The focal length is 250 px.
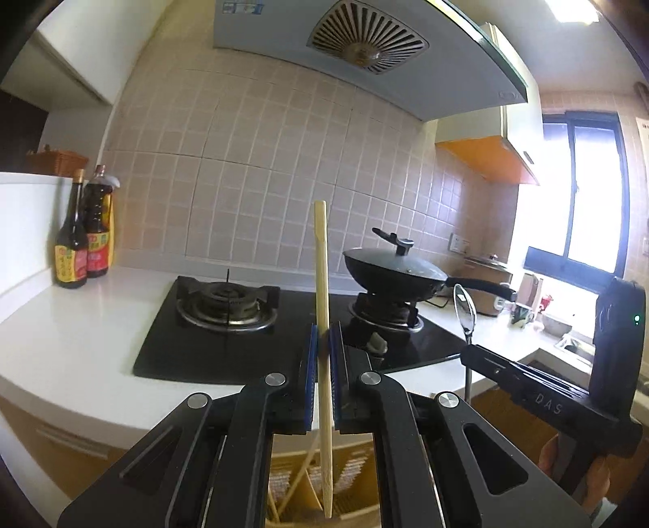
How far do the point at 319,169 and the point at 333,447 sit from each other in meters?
0.767

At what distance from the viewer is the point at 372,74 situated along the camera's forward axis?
0.658 m

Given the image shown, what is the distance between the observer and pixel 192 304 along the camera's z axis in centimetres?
45.4

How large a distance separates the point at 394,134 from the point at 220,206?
2.291ft

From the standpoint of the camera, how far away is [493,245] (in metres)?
1.148

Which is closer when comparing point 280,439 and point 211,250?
point 280,439

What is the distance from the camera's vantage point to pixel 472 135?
29.39 inches

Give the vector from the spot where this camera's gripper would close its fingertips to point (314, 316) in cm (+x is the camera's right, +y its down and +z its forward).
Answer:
(-2.1, 7.6, 45.0)

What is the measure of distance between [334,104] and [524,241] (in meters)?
1.268

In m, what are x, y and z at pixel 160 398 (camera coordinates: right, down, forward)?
(-0.191, 0.151, 0.217)

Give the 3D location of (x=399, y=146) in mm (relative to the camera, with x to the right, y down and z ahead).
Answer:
(298, -482, 866)

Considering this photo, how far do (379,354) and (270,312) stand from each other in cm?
24.3

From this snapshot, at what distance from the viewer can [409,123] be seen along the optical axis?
855 millimetres

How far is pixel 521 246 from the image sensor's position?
110.1 cm

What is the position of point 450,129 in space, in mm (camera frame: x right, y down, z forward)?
(543, -597, 844)

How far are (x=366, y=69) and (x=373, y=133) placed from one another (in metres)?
0.249

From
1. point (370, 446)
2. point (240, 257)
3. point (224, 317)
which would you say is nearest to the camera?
point (370, 446)

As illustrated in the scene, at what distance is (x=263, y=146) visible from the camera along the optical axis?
0.686 m

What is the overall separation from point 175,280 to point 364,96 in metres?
0.884

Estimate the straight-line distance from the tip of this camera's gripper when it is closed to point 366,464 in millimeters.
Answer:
200

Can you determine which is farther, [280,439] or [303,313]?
[303,313]

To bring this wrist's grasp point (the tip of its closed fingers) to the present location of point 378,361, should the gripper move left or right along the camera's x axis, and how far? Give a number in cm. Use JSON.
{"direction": "right", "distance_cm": 9.9}

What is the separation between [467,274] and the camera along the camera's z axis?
100.2 cm

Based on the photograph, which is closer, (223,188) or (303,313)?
(303,313)

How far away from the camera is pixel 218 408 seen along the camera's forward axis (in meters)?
0.063

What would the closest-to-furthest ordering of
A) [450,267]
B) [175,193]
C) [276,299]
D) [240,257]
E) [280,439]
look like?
[280,439]
[276,299]
[175,193]
[240,257]
[450,267]

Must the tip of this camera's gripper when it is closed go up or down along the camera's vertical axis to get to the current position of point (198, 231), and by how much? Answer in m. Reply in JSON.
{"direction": "up", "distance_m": 0.150}
